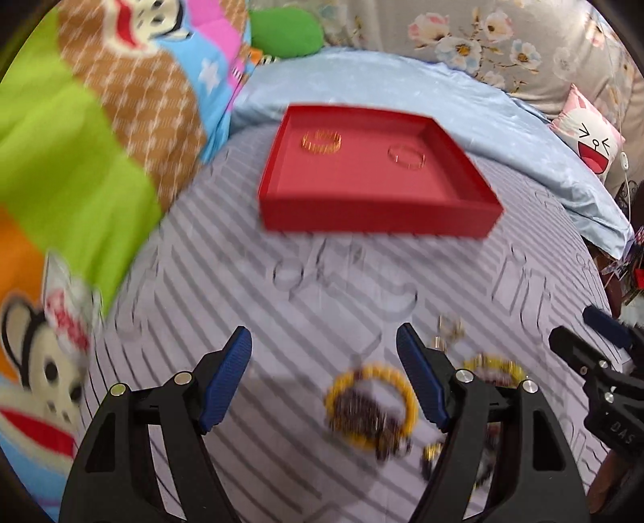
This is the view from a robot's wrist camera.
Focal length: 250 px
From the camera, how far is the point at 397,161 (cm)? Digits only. 31.9
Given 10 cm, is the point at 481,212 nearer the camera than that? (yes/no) no
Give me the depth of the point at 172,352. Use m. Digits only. 0.161
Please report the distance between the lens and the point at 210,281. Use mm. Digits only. 201
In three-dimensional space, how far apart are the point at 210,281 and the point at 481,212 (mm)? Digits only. 260
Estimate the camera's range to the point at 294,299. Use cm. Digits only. 19.5
